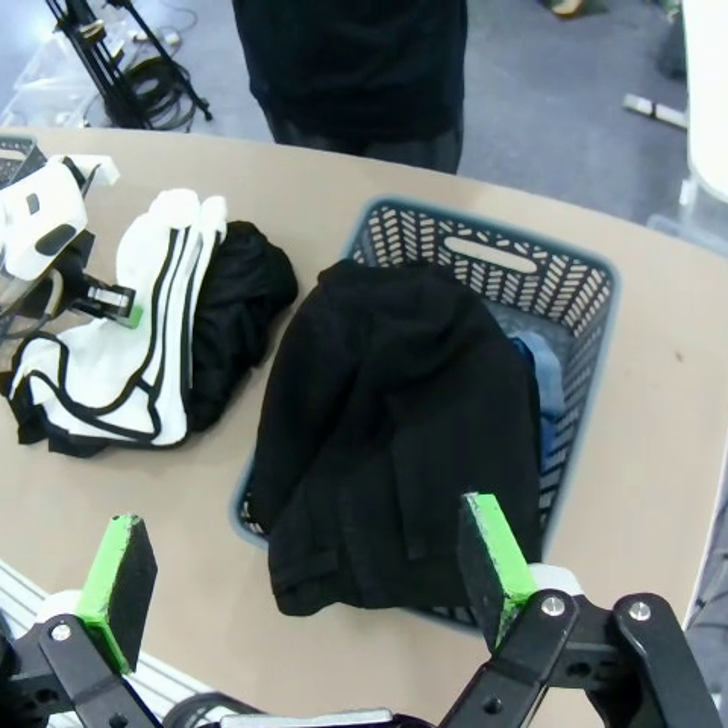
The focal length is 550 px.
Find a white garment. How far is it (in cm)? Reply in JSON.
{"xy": [106, 379], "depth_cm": 51.4}
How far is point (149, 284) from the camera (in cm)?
54.6
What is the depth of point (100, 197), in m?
0.679
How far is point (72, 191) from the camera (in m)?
0.363
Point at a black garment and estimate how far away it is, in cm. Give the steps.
Position in the image: (402, 401)
Endpoints: (259, 439), (538, 435)
Size in the image = sqrt((538 - 259)^2 + (439 - 435)^2) = 279 px
Real size: about 19.1 cm
Depth = focal length * real size / size in the image = 550 * 19.1 / 279 = 37.7 cm
